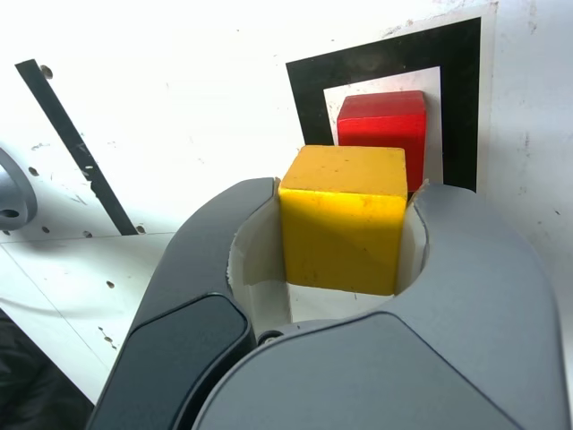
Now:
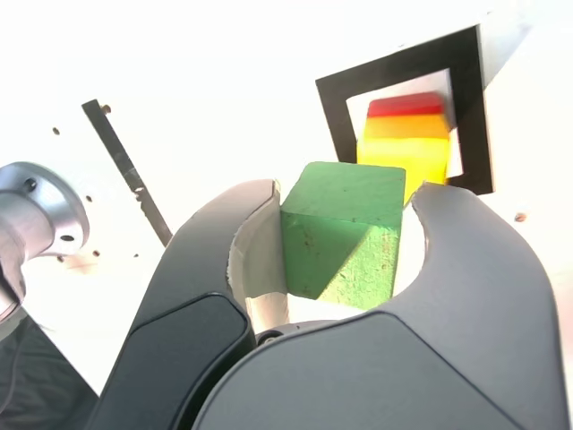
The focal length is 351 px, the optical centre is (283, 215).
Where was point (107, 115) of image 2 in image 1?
[49, 79]
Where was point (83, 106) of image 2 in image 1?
[18, 66]
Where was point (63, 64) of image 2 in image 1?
out of view
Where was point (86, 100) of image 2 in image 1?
[21, 61]
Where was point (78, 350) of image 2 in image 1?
[32, 322]
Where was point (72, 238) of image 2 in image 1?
[17, 213]
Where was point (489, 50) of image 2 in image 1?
[489, 49]
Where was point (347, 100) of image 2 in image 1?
[325, 90]
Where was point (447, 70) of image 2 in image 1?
[437, 68]
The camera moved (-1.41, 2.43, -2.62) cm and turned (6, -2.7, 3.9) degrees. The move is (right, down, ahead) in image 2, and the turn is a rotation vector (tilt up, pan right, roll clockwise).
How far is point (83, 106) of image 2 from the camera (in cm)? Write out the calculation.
In image 1: (18, 66)
Lens distortion: small
Corrected for the turn = (18, 66) rotated by (-6, 2.7, -3.9) degrees = (44, 128)
Parallax in x = 44 − 83 = -39 px
Pixels from centre = 44 − 283 = -239 px
Depth = (focal length × move right − pixels from centre × move ahead) ÷ parallax = (351 × (-1.41) − (-239) × (-2.62)) ÷ (-39) = (-494.91 − 626.18) ÷ (-39) = -1121.09 ÷ (-39) = 28.7 cm
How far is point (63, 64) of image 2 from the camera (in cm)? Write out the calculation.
In image 1: out of view, so can't triangulate
Estimated depth ≈ 27.3 cm
